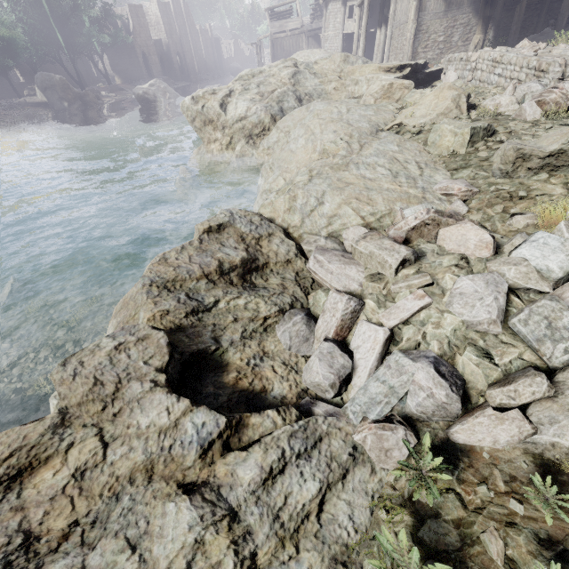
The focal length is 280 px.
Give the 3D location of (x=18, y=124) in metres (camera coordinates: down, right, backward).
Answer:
(-13.33, -22.24, -23.77)

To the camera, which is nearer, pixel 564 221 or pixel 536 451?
pixel 536 451

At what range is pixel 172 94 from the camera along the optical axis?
108 feet

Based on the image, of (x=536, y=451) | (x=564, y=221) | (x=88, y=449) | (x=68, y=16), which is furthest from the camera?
(x=68, y=16)

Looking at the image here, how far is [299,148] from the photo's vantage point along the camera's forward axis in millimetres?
6980

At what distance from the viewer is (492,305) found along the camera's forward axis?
7.59ft

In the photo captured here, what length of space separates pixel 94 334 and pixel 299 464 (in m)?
4.61

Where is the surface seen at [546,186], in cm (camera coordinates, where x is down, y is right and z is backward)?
(-118, 316, -343)

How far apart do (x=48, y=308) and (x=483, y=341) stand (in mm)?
7404

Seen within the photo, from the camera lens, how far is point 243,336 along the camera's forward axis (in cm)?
297

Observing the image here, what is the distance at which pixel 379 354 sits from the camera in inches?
99.8

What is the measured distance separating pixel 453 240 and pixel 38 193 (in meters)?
16.9

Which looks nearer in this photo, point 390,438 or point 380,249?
point 390,438

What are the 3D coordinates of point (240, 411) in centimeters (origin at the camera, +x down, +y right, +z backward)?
(113, -39, -254)

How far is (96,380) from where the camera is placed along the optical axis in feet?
7.23

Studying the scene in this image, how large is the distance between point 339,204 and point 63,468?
3.95 metres

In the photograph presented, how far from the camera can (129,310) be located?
311cm

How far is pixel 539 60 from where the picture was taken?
6195 mm

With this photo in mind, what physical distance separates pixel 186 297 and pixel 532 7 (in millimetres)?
26970

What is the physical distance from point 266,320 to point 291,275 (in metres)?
0.96

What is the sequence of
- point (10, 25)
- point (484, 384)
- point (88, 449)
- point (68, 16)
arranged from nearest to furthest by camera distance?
point (88, 449)
point (484, 384)
point (10, 25)
point (68, 16)

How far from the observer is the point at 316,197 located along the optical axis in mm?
4250

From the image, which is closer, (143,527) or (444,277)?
(143,527)
